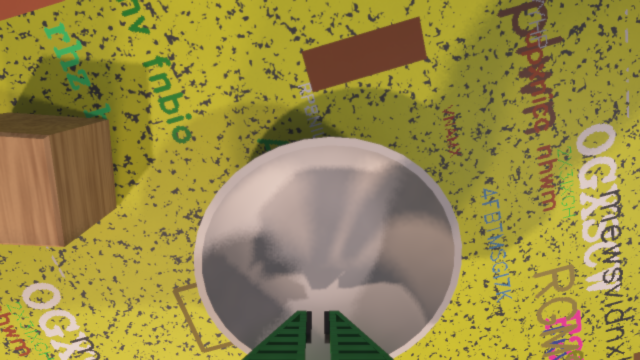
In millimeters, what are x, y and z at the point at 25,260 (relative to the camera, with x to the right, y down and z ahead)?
(-136, 37, 166)

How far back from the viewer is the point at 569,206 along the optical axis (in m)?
0.172

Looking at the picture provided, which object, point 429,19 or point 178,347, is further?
point 178,347

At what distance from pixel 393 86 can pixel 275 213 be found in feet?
0.246

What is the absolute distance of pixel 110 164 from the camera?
0.498 ft

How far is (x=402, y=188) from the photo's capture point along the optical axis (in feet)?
0.490

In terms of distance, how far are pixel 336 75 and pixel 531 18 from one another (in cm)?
8.2

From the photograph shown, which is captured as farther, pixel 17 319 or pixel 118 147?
pixel 17 319

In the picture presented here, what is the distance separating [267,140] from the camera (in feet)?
0.509

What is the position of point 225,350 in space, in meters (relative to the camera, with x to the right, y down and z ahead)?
(-0.049, 0.088, 0.186)

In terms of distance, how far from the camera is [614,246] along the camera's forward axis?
0.589ft

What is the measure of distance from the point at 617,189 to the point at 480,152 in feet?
0.234

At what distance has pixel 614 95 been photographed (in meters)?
0.157

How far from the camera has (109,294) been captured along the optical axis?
173 millimetres

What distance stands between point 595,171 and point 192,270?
0.195 metres

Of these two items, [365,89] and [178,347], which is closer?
[365,89]

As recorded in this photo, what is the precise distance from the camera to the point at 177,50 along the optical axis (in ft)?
0.468

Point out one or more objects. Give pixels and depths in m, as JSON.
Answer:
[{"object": "block", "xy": [53, 178], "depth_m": 0.117}, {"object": "bowl", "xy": [328, 245], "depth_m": 0.167}]
